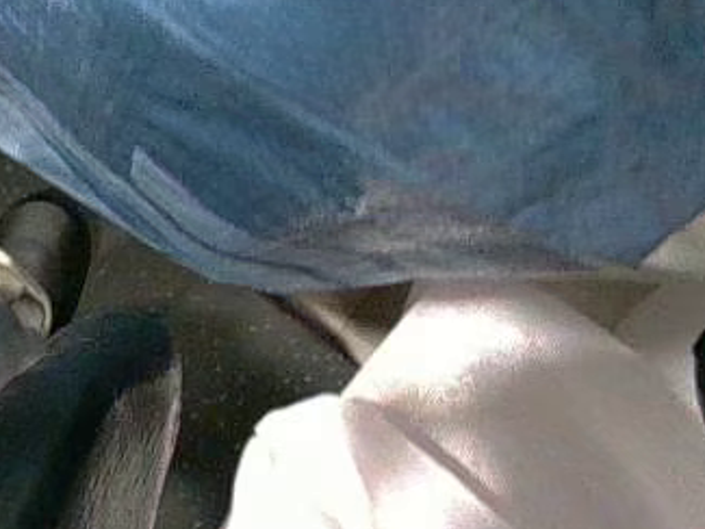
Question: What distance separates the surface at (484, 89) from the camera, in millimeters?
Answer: 109 millimeters

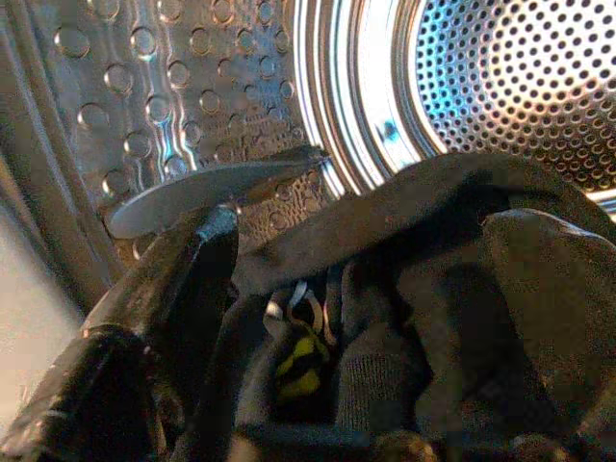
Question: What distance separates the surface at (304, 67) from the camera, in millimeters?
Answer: 495 millimeters

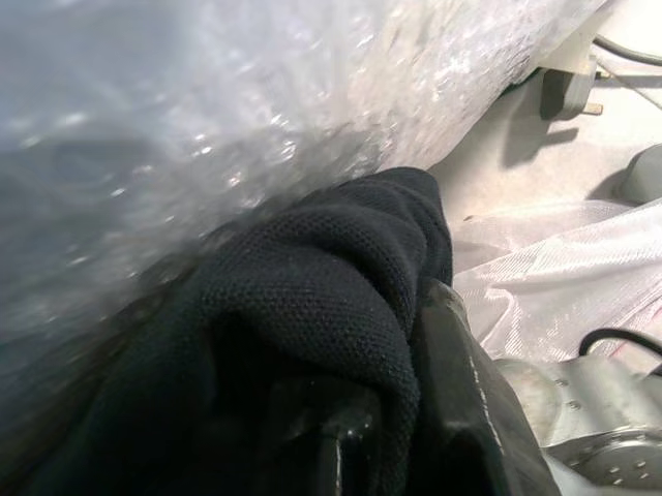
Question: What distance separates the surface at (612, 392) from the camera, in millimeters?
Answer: 171 millimeters

